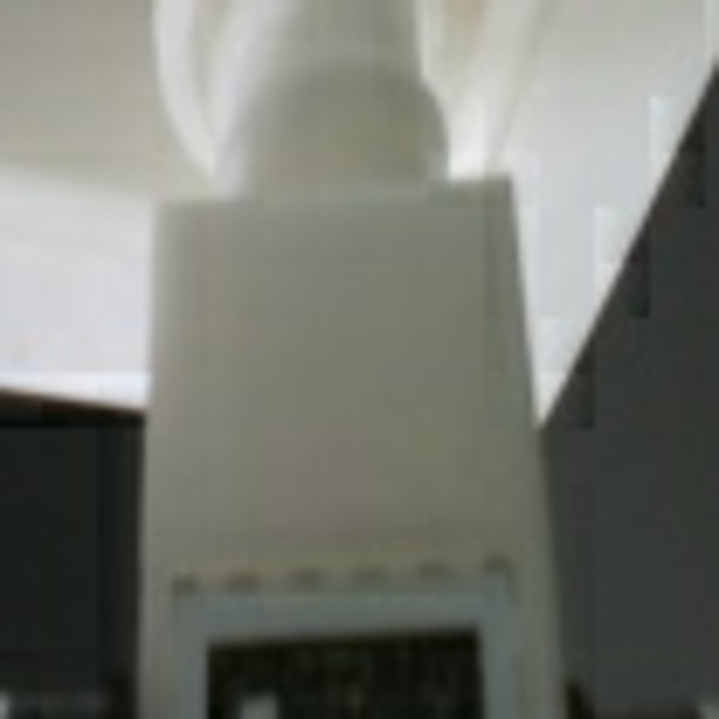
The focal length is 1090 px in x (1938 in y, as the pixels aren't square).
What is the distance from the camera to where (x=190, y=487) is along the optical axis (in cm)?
7.5

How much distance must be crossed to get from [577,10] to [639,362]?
0.308ft

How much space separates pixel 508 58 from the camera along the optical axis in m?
0.12

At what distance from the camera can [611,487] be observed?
0.755 ft

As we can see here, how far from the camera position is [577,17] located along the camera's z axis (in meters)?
0.12

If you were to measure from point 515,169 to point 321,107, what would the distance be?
0.05 m

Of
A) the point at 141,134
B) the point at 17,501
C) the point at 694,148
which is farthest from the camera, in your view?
the point at 17,501

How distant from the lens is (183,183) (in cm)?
13.6

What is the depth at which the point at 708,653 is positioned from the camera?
0.27 m

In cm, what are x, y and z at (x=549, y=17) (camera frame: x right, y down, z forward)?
(2.1, -2.2, 12.2)

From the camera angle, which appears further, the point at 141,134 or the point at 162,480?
the point at 141,134

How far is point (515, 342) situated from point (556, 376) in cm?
8.1

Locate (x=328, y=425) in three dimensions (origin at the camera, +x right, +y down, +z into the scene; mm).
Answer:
(-2, 3, 76)

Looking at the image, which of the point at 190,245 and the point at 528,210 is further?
the point at 528,210

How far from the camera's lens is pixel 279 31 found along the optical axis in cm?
9.3

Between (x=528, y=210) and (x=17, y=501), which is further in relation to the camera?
(x=17, y=501)

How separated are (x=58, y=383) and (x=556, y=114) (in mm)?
70

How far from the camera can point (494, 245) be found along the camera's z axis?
0.08 meters

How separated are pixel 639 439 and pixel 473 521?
6.12 inches

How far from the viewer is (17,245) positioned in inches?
5.32

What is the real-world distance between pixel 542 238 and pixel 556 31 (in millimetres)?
22

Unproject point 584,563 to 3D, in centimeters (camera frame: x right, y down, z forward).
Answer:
(4.9, 2.5, 24.6)

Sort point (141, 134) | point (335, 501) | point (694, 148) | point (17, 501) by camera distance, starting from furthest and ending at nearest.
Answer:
1. point (17, 501)
2. point (694, 148)
3. point (141, 134)
4. point (335, 501)
